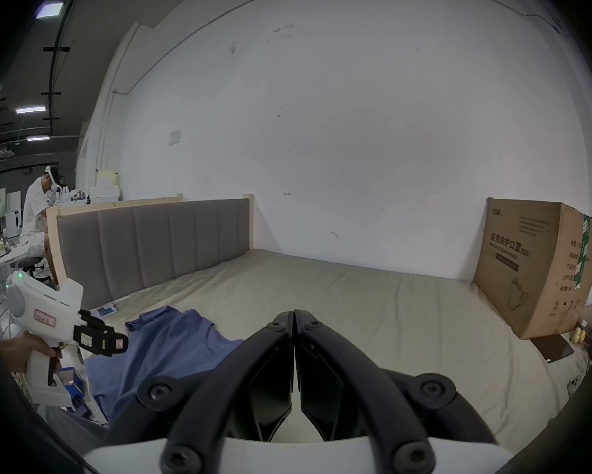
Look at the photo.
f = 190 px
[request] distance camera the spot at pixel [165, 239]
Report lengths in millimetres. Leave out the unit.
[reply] 726
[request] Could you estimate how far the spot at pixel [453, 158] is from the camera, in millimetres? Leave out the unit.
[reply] 761
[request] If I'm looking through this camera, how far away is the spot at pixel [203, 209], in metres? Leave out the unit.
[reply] 0.913
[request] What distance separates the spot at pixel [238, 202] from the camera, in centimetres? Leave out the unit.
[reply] 116.2
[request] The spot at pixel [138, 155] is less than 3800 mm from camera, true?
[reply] Yes.
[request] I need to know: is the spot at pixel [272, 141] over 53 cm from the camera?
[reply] Yes.
